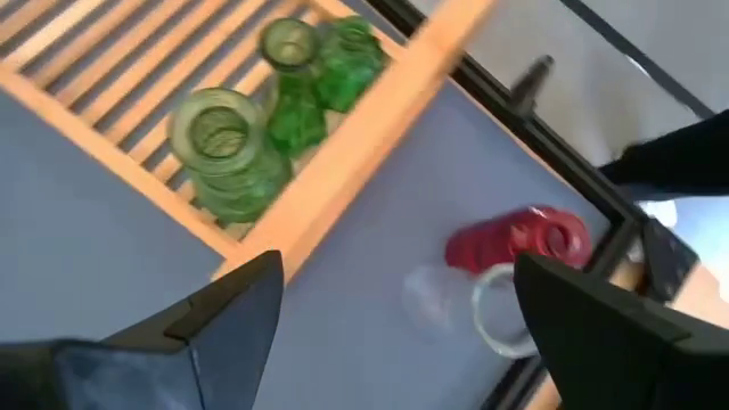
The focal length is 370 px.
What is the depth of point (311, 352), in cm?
30.6
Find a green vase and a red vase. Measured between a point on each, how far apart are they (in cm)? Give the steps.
Green vase: at (353, 57), depth ≈ 30.4 cm
Red vase: at (540, 229), depth ≈ 21.7 cm
Gap across the image ≈ 17.6 cm
Depth gap = 30.4 − 21.7 = 8.7 cm
Distance = √(gap across the image² + depth gap²) = √(17.6² + 8.7²) = 19.6 cm
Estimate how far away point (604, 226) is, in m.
0.365
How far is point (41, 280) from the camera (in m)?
0.292
